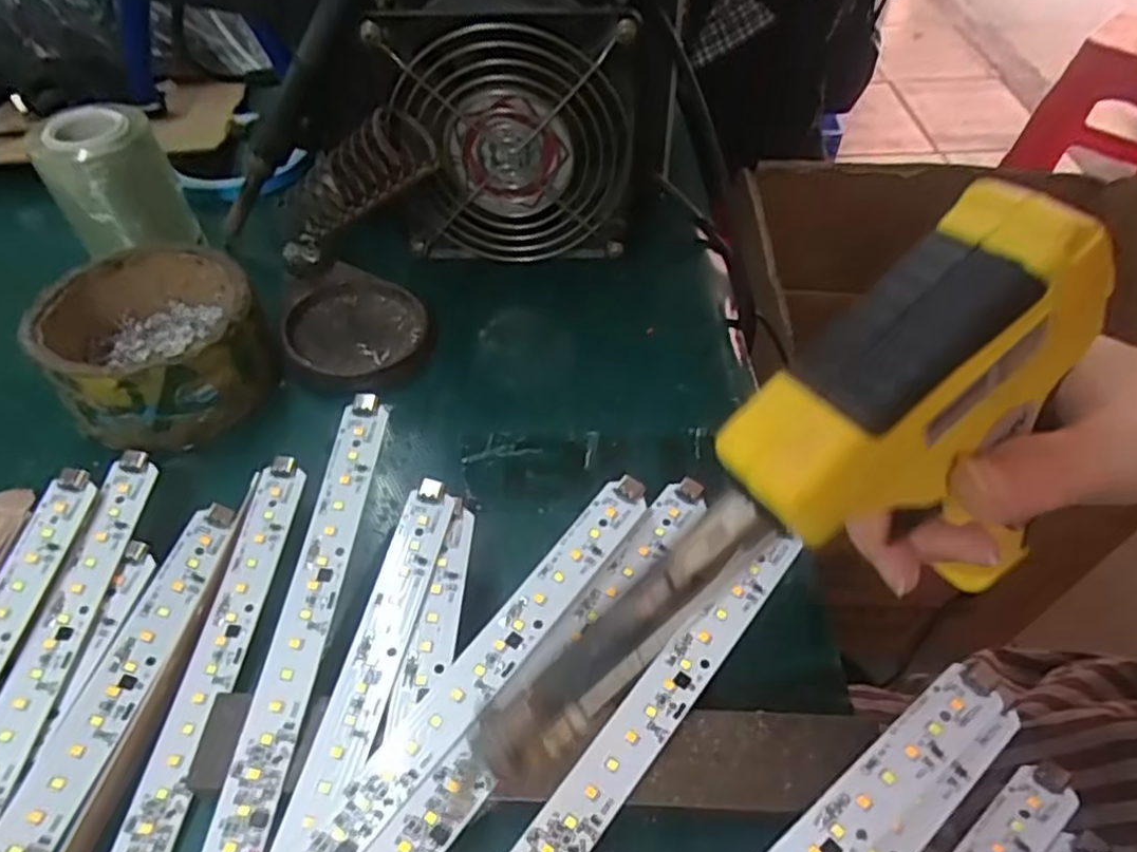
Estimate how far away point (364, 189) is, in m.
0.309
